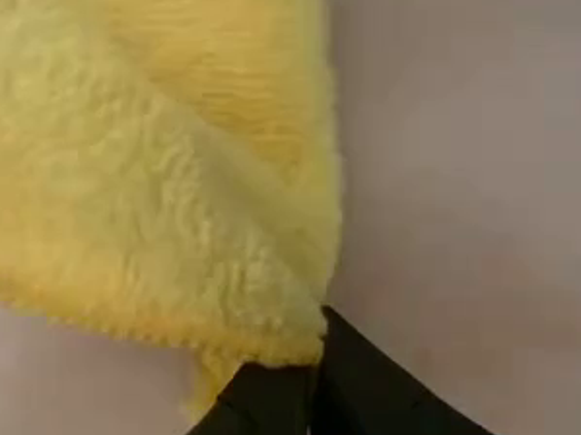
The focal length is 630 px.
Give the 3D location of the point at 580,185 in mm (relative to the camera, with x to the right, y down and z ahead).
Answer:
(45, -5, 103)

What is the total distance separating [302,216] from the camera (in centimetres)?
10.1

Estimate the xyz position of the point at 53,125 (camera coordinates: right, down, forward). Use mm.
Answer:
(-38, -15, 97)

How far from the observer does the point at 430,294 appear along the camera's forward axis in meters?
0.103

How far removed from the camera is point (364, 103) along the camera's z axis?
0.101 metres

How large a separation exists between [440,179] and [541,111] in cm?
1.9

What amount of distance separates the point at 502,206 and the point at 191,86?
2.11 inches

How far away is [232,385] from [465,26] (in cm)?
6.5

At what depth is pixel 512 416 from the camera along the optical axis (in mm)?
105

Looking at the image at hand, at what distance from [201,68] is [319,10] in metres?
0.021

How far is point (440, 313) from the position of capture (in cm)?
10.4

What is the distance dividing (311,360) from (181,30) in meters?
0.056

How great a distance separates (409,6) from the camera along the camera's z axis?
10.0 centimetres

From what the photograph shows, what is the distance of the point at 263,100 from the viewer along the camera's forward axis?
0.102 meters

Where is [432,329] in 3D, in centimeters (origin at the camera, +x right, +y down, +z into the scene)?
(2.3, 1.8, 10.4)

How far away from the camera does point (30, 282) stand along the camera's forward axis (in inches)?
3.92

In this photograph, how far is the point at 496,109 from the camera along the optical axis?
10.2 centimetres

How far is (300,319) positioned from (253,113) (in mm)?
34
